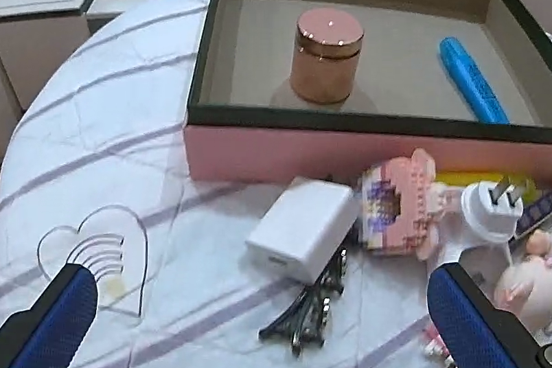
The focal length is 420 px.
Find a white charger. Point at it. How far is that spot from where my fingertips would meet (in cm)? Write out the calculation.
Where the fingertips would meet: pixel (257, 258), depth: about 13.1 cm
White charger: pixel (303, 228), depth: about 20.6 cm
Ahead = object depth - fingertip depth = 20.6 - 13.1 = 7.5 cm
Right of the fingertips: about 2.3 cm
Down from the fingertips: about 0.5 cm
Total distance = sqrt(ahead^2 + right^2 + down^2) = sqrt(7.5^2 + 2.3^2 + 0.5^2) = 7.9 cm
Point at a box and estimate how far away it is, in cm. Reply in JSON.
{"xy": [393, 153], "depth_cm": 23.3}
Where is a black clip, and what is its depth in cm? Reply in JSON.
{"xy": [310, 311], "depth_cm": 19.5}
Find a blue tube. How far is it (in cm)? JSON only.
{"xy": [472, 81], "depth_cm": 30.8}
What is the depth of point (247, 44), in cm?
34.3
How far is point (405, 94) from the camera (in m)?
0.312
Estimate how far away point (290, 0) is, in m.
0.393
